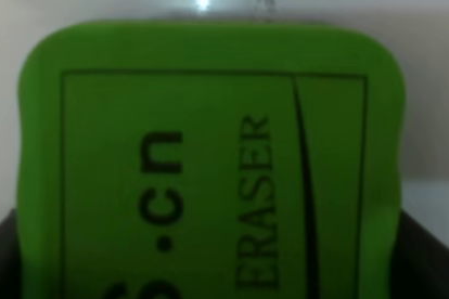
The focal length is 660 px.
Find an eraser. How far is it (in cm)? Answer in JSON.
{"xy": [210, 176], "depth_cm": 9.4}
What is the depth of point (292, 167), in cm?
9.4
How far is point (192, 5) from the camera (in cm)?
11.9
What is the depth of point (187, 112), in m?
0.09
